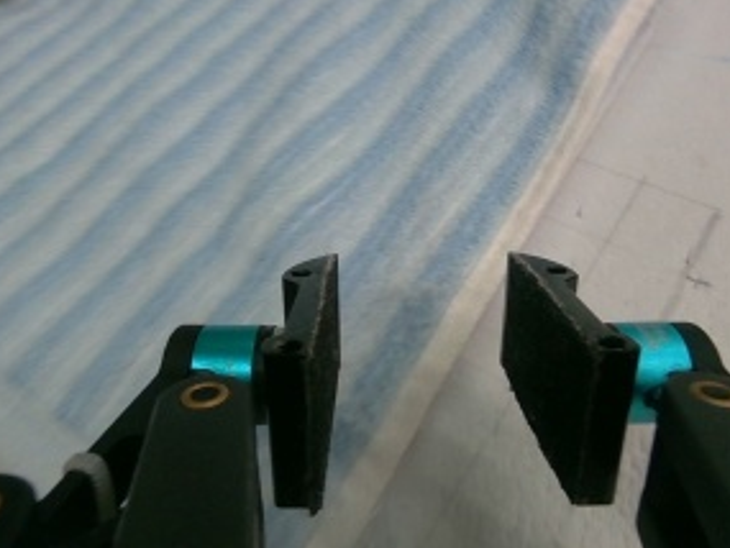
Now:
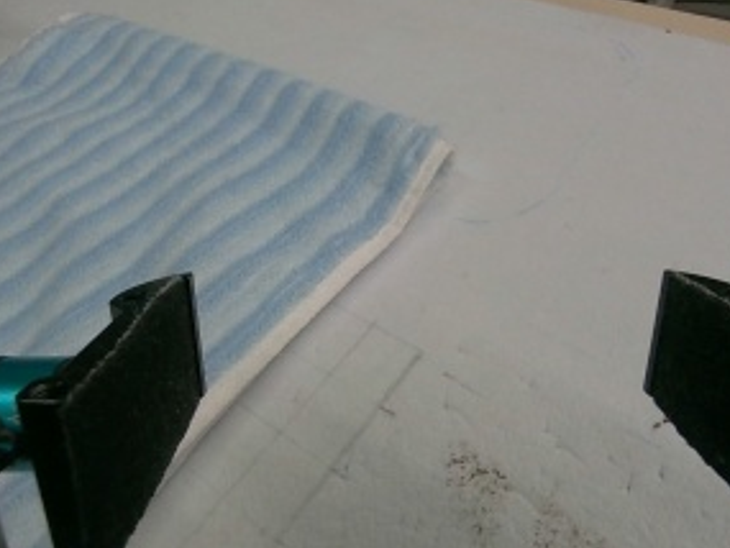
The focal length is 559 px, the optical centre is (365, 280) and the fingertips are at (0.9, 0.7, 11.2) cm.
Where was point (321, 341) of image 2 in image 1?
[582, 204]
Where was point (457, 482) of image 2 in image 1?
out of view
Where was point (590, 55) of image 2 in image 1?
out of view
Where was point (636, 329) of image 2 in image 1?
out of view
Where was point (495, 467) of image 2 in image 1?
out of view
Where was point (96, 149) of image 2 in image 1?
[234, 0]
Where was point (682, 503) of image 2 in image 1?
out of view
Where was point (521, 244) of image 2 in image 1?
out of view
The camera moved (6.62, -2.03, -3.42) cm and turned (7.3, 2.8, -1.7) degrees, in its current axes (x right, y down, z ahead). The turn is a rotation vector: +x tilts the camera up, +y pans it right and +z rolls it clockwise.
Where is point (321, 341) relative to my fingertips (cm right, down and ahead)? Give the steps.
Match in image 1: (582, 204)
Lens distortion: small
Without the rotation = (582, 204) rotated by (-7.3, -2.8, 1.7) degrees = (551, 282)
Shift in x = 551 - 321 = 230 px
Pixels from centre = 551 - 365 = 186 px
Depth = (focal length * move right - pixels from centre * move ahead) / shift = (559 * 6.62 - 186 * (-3.42)) / 230 = (3700.58 - (-636.12)) / 230 = 4336.7 / 230 = 18.9 cm
Right of the camera = (x - centre x) * depth / focal length = (321 - 365) * 18.9 / 559 = -1.5 cm
Down from the camera = (y - centre y) * depth / focal length = (341 - 280) * 18.9 / 559 = 2.1 cm
Offset = (right, down, depth) - fingertips = (-1.5, 2.1, 18.9) - (0.9, 0.7, 11.2) = (-2.4, 1.4, 7.7) cm
Would the fingertips close on that exact spot? no
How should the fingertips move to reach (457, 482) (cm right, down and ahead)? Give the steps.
Match in image 1: out of view, so can't triangulate
Depth: about 15.4 cm
Right of the camera = (x - centre x) * depth / focal length = (457 - 365) * 15.4 / 559 = 2.5 cm
Down from the camera = (y - centre y) * depth / focal length = (482 - 280) * 15.4 / 559 = 5.6 cm
Offset = (right, down, depth) - fingertips = (2.5, 5.6, 15.4) - (0.9, 0.7, 11.2) = (1.6, 4.9, 4.2) cm
Would the fingertips close on that exact spot? no
